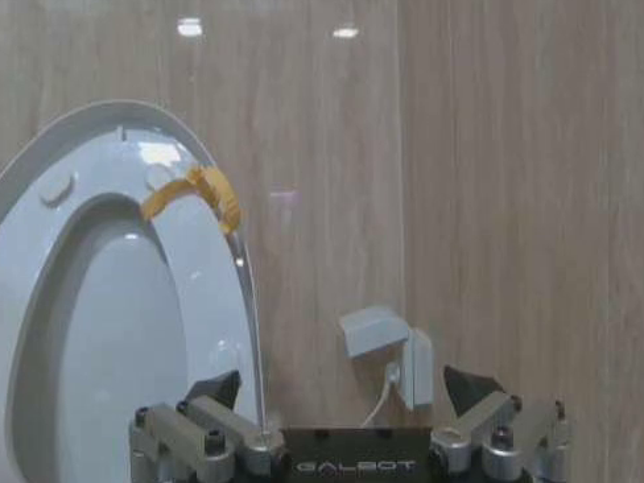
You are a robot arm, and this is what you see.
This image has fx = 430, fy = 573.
> What's the distance from my viewpoint to the point at x=597, y=44, in centimetres? Number only.
37
> What's the distance from my viewpoint to the point at x=111, y=306, in centimetres? Number only.
57
> What's the distance from my viewpoint to the point at x=426, y=256, in centimetres? Number only.
77
> What's the distance from my viewpoint to the point at x=358, y=349, in centimetres? Number only.
75
> What's the distance from my viewpoint to the point at x=610, y=296, in centimetres? Number only.
36
> What's the distance from my viewpoint to the point at x=572, y=115, in centimetres? Number only.
40
